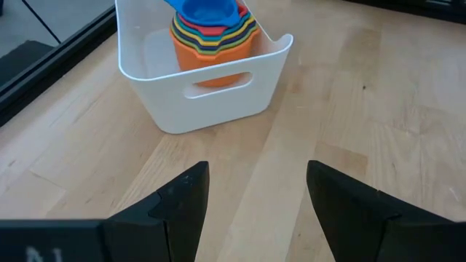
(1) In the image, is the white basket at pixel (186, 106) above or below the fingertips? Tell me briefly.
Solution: In the image, the white basket at pixel (186, 106) is above the fingertips.
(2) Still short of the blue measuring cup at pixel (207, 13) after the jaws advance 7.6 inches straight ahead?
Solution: no
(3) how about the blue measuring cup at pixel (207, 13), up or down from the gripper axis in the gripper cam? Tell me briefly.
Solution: Should be up.
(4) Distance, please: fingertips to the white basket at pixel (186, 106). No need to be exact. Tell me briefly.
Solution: roughly 4 inches
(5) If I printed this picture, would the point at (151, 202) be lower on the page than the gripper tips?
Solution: Yes.
